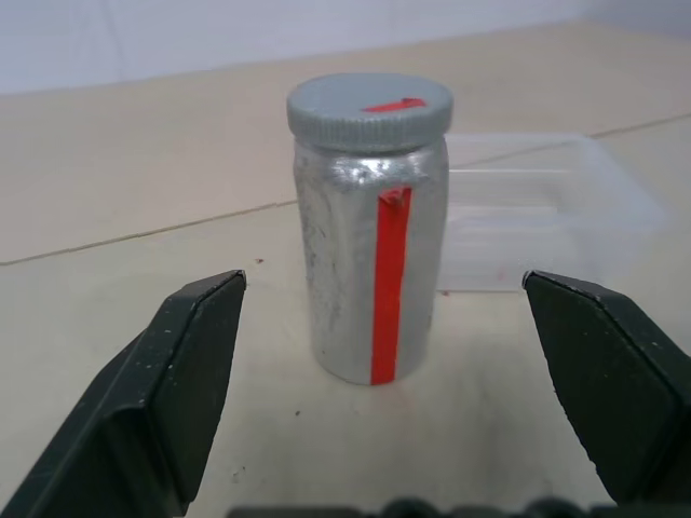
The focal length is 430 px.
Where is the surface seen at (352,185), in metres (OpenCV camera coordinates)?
(0.002, -0.021, 0.119)

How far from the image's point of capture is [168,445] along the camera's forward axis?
0.206ft

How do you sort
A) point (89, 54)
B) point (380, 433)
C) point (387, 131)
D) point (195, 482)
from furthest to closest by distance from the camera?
1. point (89, 54)
2. point (380, 433)
3. point (387, 131)
4. point (195, 482)

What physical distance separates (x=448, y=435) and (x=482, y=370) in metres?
0.03

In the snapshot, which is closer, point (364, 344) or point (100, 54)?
point (364, 344)

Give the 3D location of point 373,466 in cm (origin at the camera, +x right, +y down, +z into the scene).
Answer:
(1.0, 7.1, 14.6)

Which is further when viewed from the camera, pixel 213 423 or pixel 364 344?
pixel 364 344

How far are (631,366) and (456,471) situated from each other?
0.309 ft

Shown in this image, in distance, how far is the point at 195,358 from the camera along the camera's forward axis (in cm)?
7.1

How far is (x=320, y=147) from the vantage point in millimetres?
120

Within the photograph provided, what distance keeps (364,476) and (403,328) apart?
5.2cm

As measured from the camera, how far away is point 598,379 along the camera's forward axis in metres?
0.07

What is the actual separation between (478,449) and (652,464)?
9.2 cm

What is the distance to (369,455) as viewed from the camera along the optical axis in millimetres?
149

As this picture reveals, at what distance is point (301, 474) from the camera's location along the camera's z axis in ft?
0.47

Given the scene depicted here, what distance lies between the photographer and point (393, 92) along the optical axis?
12.7 cm

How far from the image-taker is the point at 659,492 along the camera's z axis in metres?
0.06

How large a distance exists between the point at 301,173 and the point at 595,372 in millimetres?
91

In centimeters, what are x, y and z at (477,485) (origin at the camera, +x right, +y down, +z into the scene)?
(4.4, 7.4, 13.9)

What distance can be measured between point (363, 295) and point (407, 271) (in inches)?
0.66

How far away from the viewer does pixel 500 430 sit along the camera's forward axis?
153mm

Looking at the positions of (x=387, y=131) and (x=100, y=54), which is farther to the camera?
(x=100, y=54)

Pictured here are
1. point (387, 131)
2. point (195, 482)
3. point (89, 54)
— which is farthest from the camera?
point (89, 54)
